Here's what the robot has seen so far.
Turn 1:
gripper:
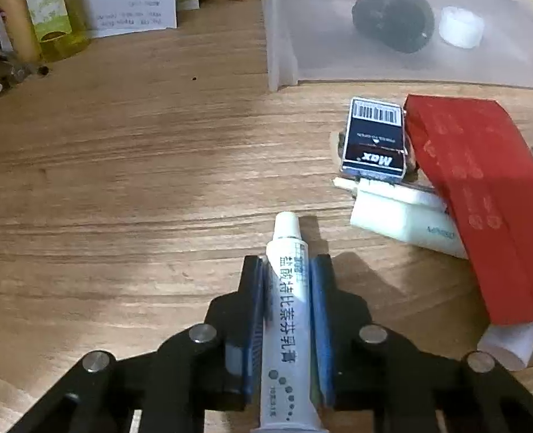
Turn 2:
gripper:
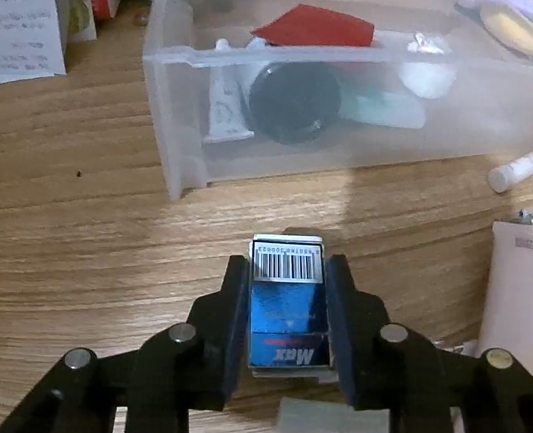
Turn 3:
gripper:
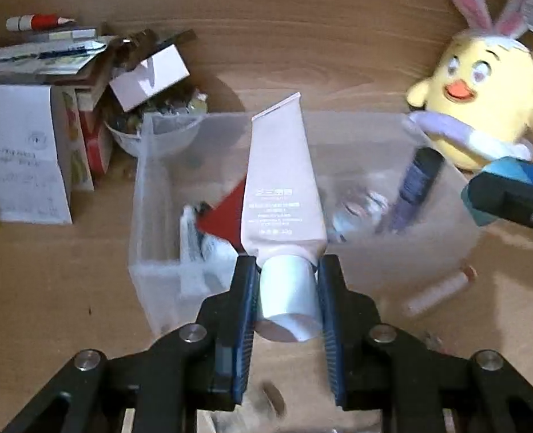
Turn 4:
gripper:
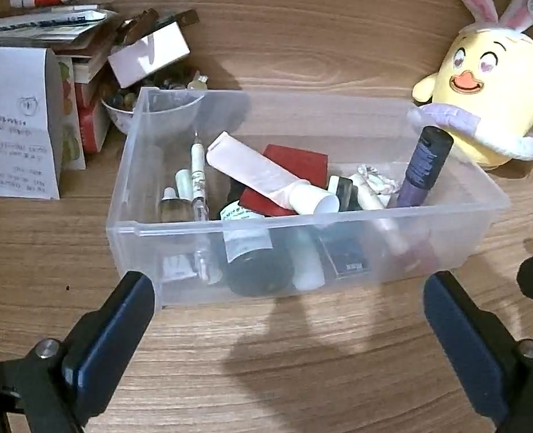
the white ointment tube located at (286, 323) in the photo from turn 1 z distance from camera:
98 mm.
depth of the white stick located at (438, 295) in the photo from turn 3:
254 mm.
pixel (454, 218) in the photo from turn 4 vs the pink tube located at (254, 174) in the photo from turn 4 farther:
The pink tube located at (254, 174) in the photo from turn 4.
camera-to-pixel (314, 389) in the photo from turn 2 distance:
122 mm.
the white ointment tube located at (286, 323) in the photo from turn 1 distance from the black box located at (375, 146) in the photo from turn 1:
90 mm.
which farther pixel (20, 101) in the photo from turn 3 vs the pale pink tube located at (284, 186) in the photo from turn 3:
Pixel (20, 101) in the photo from turn 3.
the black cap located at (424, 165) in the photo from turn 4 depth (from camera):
239 mm.
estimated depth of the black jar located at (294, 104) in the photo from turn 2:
126 mm.
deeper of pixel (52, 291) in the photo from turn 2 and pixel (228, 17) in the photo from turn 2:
Pixel (228, 17) in the photo from turn 2.
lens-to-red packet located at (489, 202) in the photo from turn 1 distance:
117 mm.
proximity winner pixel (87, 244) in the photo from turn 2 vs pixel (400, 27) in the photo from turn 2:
Pixel (87, 244) in the photo from turn 2.
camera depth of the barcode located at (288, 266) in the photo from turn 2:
126 mm.
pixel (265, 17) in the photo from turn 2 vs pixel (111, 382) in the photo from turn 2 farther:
Pixel (265, 17) in the photo from turn 2.
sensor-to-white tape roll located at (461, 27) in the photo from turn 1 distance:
169 mm.
